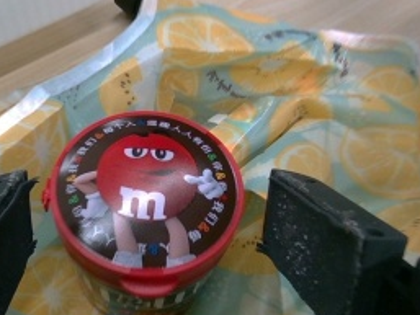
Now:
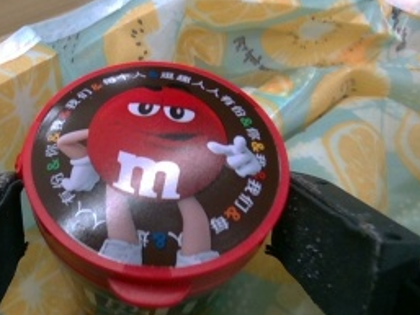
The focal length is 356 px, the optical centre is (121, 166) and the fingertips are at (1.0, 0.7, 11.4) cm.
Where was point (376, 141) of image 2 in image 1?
[321, 156]
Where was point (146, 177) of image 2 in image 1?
[141, 204]
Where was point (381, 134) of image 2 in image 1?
[325, 150]
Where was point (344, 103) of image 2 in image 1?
[296, 126]
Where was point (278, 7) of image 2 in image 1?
[237, 53]
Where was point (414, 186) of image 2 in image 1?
[356, 190]
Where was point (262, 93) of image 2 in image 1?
[231, 120]
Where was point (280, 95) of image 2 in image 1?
[245, 121]
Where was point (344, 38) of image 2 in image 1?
[297, 68]
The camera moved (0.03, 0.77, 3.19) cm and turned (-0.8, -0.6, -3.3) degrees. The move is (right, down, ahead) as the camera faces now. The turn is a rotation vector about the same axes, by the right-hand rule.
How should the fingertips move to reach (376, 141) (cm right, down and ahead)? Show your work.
In image 1: (321, 156)
Lens distortion: small
Corrected for the turn = (321, 156) rotated by (0.8, 0.6, 3.3) degrees = (326, 163)
Disparity in x = 326 - 376 = -50 px
Pixels from centre = 326 - 121 = 205 px
Depth = (focal length × move right - pixels from centre × move ahead) / disparity = (356 × 0.03 - 205 × 3.19) / (-50) = (10.68 - 653.95) / (-50) = -643.27 / (-50) = 12.9 cm
Right of the camera ≈ 9.4 cm
Down from the camera ≈ -0.9 cm
From the fingertips = (right, down, depth) - fingertips = (9.4, -0.9, 12.9) - (1.0, 0.7, 11.4) = (8.4, -1.6, 1.5) cm
Would closing now pinch that exact spot? no
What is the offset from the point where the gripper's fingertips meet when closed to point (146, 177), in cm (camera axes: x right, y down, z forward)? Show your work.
In image 1: (141, 204)
Lens distortion: small
Corrected for the turn = (141, 204) rotated by (0.8, 0.6, 3.3) degrees = (143, 200)
Disparity in y = 200 - 177 = 23 px
Pixels from centre = 200 - 166 = 34 px
Depth = (focal length × move down - pixels from centre × move ahead) / disparity = (356 × 0.77 - 34 × 3.19) / 23 = (274.12 - 108.46) / 23 = 165.66 / 23 = 7.2 cm
Right of the camera = (x - centre x) × depth / focal length = (146 - 121) × 7.2 / 356 = 0.5 cm
Down from the camera = (y - centre y) × depth / focal length = (177 - 166) × 7.2 / 356 = 0.2 cm
From the fingertips = (right, down, depth) - fingertips = (0.5, 0.2, 7.2) - (1.0, 0.7, 11.4) = (-0.5, -0.5, -4.2) cm
Would closing now pinch that exact spot? maybe
